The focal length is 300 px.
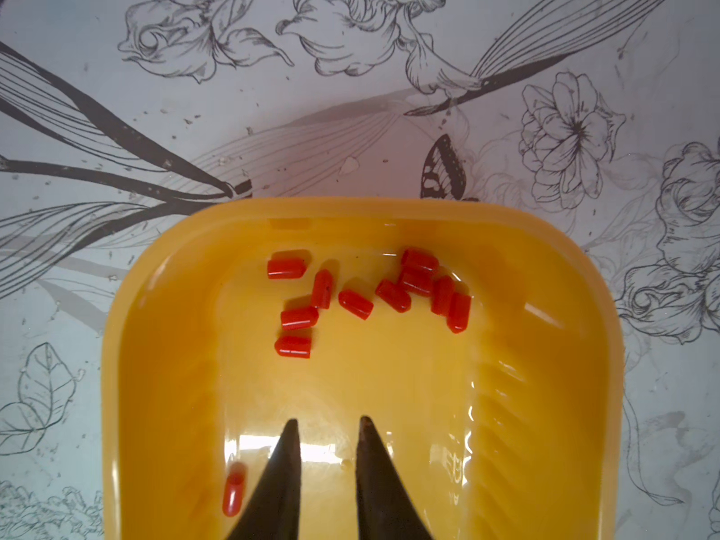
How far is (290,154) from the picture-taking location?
15.1 cm

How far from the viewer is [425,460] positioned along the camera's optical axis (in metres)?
0.172

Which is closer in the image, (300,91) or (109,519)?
(109,519)

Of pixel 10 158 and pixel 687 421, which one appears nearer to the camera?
pixel 10 158

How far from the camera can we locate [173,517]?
4.70 inches

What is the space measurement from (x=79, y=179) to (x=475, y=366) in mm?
221

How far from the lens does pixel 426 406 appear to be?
0.169m

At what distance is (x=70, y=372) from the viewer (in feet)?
0.471

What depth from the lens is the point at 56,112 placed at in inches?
5.24

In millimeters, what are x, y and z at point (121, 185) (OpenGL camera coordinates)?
(-121, 40, -140)

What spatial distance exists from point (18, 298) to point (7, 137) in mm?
75

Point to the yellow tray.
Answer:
(361, 208)

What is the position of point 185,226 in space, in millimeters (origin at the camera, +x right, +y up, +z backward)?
(-53, 12, -86)

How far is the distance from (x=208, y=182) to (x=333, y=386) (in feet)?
0.386

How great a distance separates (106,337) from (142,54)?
13.3cm

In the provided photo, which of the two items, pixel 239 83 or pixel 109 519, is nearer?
pixel 109 519

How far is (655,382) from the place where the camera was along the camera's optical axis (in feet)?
0.625

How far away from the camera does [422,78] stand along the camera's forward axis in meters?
0.158
